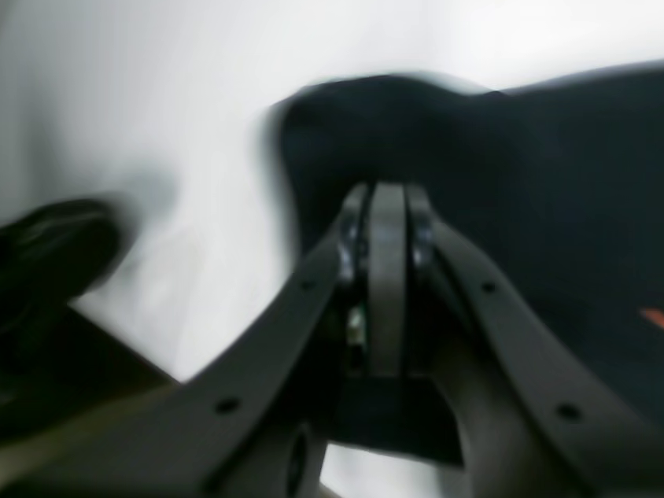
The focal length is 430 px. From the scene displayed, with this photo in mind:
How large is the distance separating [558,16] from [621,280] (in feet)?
0.433

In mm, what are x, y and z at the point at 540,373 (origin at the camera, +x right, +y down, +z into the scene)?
(30, 18, 59)

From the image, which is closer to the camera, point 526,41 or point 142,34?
point 526,41

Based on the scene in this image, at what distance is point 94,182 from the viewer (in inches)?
16.56

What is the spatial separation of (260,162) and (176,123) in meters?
0.090

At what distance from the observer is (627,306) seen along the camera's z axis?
0.585 ft

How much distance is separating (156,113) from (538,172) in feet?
0.987

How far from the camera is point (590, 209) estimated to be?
0.188 m

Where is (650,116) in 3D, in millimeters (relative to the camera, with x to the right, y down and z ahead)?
(143, -60, 176)

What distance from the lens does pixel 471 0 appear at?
0.221 meters

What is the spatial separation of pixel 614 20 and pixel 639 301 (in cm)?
13.2

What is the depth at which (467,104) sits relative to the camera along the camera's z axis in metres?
0.215

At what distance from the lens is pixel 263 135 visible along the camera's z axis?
31.1 centimetres

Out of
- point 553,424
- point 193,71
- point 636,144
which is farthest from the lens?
point 193,71

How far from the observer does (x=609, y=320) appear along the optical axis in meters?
0.178

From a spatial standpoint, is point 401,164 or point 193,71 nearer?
point 401,164

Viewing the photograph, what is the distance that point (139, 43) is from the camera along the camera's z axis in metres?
0.381
